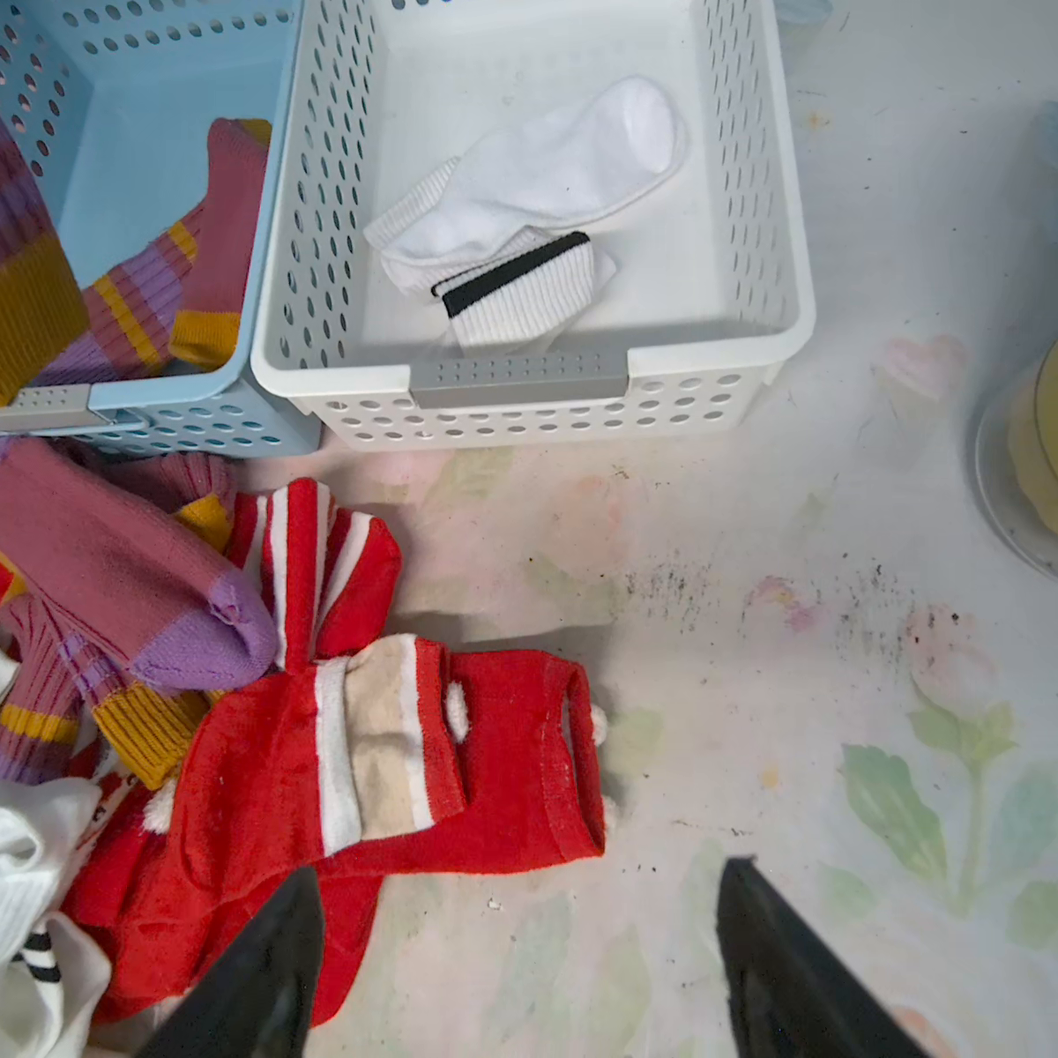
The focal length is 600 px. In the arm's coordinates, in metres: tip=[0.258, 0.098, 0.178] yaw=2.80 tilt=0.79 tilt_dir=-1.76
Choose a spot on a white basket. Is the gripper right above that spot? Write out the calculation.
White basket: at (418, 75)
Where the gripper would land: (564, 808)
Error right in the picture ≈ -0.082 m
Error up in the picture ≈ 0.398 m
Picture right, in the arm's axes = (cos(yaw), sin(yaw)) = (cos(2.80), sin(2.80)) = (-0.942, 0.335)
Picture up, in the arm's axes = (-sin(yaw), cos(yaw)) = (-0.335, -0.942)
Move = error right × picture right + error up × picture up = -0.082 × (-0.942, 0.335) + 0.398 × (-0.335, -0.942) = (-0.056, -0.402) m
Target = tip + move = (0.258, 0.098) + (-0.056, -0.402) = (0.202, -0.304) m
Distance to move = √((-0.056)² + (-0.402)²) = 0.406 m
Lined up (within 0.02 m)? 0.406 ≥ 0.02, so no
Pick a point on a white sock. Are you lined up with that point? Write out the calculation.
White sock: at (570, 167)
Where the gripper would land: (564, 808)
Error right in the picture ≈ 0.012 m
Error up in the picture ≈ 0.311 m
Picture right, in the arm's axes = (cos(yaw), sin(yaw)) = (cos(2.80), sin(2.80)) = (-0.942, 0.335)
Picture up, in the arm's axes = (-sin(yaw), cos(yaw)) = (-0.335, -0.942)
Move = error right × picture right + error up × picture up = 0.012 × (-0.942, 0.335) + 0.311 × (-0.335, -0.942) = (-0.115, -0.289) m
Target = tip + move = (0.258, 0.098) + (-0.115, -0.289) = (0.143, -0.191) m
Distance to move = √((-0.115)² + (-0.289)²) = 0.311 m
Lined up (within 0.02 m)? 0.311 ≥ 0.02, so no
